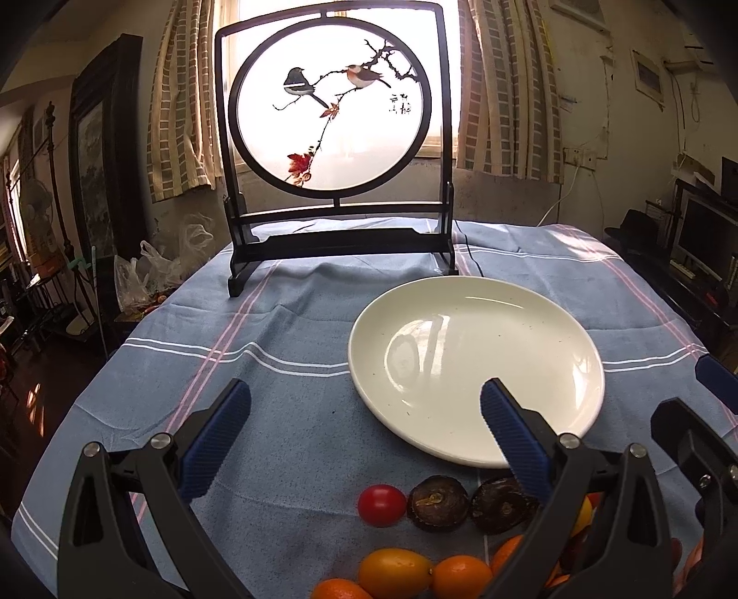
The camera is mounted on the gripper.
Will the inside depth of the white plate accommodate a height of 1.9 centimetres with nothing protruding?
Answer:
yes
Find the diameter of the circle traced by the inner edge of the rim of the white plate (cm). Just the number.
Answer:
24.6
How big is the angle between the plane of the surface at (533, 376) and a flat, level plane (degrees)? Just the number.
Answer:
2
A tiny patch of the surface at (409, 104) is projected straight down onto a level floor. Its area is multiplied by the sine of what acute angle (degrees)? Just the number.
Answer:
3
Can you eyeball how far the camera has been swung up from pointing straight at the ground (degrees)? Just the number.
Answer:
57
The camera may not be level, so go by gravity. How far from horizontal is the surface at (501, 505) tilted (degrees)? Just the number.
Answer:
23
